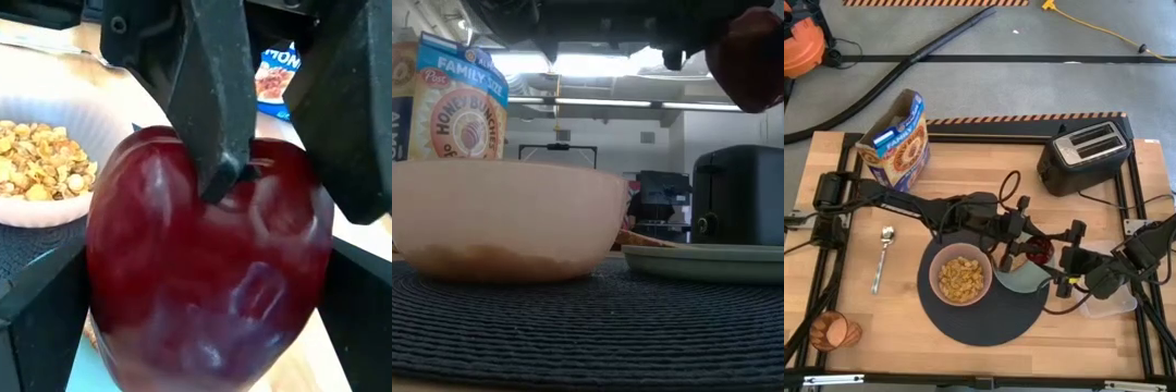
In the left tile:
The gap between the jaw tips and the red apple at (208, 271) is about 1.2 in.
